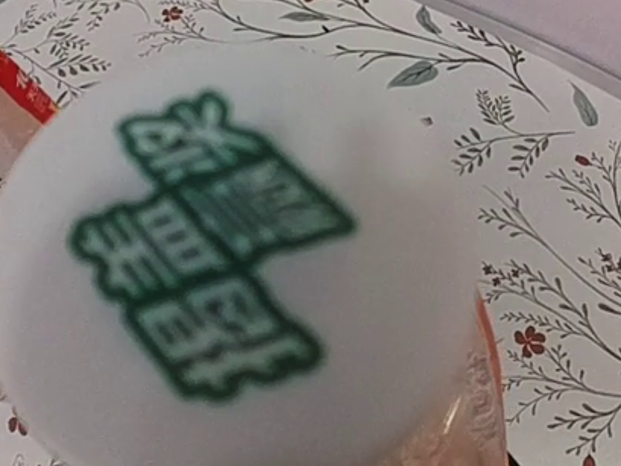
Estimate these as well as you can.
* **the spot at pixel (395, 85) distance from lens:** 27.2 cm
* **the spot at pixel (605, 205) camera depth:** 23.3 cm
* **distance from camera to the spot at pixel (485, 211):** 23.8 cm
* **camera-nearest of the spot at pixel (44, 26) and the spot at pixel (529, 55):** the spot at pixel (529, 55)
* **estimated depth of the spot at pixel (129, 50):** 30.1 cm
